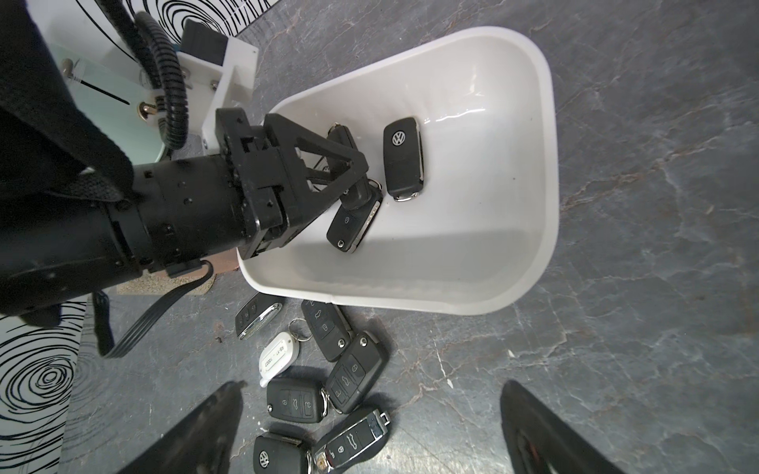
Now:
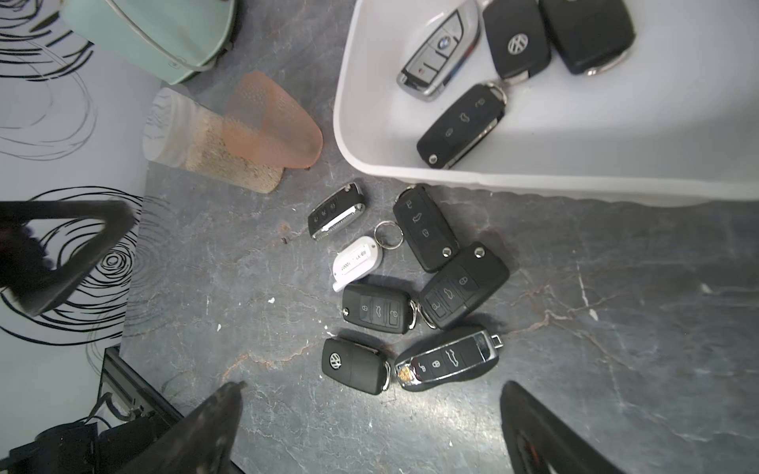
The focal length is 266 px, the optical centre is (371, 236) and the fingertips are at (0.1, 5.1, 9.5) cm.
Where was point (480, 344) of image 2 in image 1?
[372, 424]
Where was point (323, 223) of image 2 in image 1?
[246, 324]
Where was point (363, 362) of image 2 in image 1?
[287, 456]
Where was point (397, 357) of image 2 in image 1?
[316, 445]
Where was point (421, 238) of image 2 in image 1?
[322, 332]
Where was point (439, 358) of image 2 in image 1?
[343, 443]
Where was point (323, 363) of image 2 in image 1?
[255, 464]
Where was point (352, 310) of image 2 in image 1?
[275, 406]
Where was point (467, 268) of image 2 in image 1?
[356, 357]
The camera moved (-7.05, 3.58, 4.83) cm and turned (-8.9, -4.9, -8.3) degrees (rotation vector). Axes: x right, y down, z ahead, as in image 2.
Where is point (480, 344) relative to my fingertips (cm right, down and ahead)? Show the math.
Same point in image 1: (372, 424)
Lens distortion: small
Corrected for the turn = (372, 424) rotated by (8.9, 4.9, 8.3) degrees = (372, 368)
Shift in x = 372 - 480 = -108 px
Pixels from centre = 372 - 371 = 1 px
Depth = (focal length * move right - pixels from centre * move ahead) / shift = (266 * (-7.05) - 1 * 4.83) / (-108) = (-1875.3 - 4.83) / (-108) = -1880.13 / (-108) = 17.4 cm
Right of the camera ≈ 7.1 cm
Down from the camera ≈ 6.6 cm
From the fingertips = (right, down, depth) - fingertips = (7.1, 6.6, 17.4) - (0.1, 5.1, 9.5) = (7.0, 1.5, 7.9) cm
Between the fingers? no
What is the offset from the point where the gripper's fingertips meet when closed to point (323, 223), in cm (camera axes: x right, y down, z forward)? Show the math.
Same point in image 1: (246, 324)
Lens distortion: small
Corrected for the turn = (246, 324) rotated by (8.9, 4.9, 8.3) degrees = (269, 262)
Shift in x = 269 - 323 = -54 px
Pixels from centre = 269 - 371 = -102 px
Depth = (focal length * move right - pixels from centre * move ahead) / shift = (266 * (-7.05) - (-102) * 4.83) / (-54) = (-1875.3 - (-492.66)) / (-54) = -1382.64 / (-54) = 25.6 cm
Right of the camera ≈ -4.7 cm
Down from the camera ≈ -1.1 cm
From the fingertips = (right, down, depth) - fingertips = (-4.7, -1.1, 25.6) - (0.1, 5.1, 9.5) = (-4.8, -6.2, 16.1) cm
Between the fingers? no
